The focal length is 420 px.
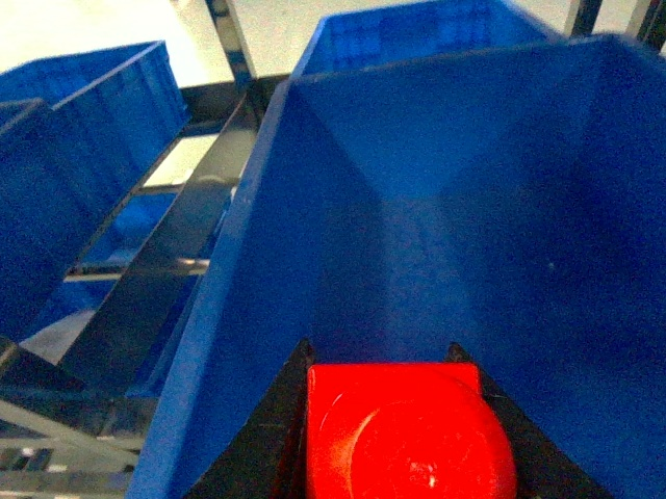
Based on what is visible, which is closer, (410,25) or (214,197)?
(214,197)

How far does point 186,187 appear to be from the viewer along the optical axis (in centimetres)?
57.6

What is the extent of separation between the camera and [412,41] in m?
0.790

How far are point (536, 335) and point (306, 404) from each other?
0.354 meters

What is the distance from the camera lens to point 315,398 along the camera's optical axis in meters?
0.069

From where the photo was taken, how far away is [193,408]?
0.176 m

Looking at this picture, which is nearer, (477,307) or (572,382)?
(572,382)

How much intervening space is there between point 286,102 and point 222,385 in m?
0.306

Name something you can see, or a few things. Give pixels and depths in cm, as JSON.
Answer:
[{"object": "glossy red brick", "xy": [401, 430], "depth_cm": 6.3}]

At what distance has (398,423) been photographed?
2.50 inches

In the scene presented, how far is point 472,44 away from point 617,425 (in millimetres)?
715

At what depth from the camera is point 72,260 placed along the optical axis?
0.550m

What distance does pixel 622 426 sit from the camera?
0.996 feet

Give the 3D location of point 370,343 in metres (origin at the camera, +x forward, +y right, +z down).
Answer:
(0.395, 0.032, 0.080)

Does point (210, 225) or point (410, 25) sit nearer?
point (210, 225)

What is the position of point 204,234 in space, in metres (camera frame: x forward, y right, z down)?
(0.610, -0.192, -0.036)

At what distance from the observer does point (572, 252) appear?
1.408ft

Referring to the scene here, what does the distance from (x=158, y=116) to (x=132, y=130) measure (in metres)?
0.100
